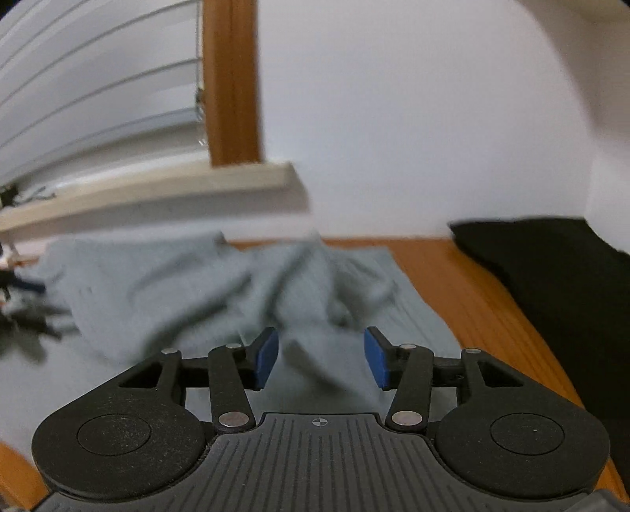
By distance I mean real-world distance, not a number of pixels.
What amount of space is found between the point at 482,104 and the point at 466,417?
0.404m

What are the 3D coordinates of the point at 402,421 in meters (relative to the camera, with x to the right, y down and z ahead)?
(0.019, 0.033, 0.058)

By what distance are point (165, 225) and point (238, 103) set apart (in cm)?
20.9

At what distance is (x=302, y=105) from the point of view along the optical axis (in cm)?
31.1

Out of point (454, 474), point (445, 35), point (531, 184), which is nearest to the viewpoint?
point (454, 474)

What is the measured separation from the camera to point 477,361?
8.0 centimetres

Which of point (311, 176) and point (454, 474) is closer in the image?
point (454, 474)

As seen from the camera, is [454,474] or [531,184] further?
[531,184]

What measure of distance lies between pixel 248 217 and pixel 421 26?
0.343 metres

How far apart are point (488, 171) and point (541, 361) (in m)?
0.269

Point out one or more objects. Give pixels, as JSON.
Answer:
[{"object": "window sill", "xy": [158, 189]}]

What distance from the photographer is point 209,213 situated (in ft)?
1.275

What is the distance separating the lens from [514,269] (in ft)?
0.991

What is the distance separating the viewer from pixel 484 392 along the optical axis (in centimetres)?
6.3

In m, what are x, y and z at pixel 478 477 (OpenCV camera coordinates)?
(0.029, 0.037, 0.038)

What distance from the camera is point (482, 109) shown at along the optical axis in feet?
1.016

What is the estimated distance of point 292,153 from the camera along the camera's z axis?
13.45 inches

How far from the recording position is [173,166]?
0.402 m
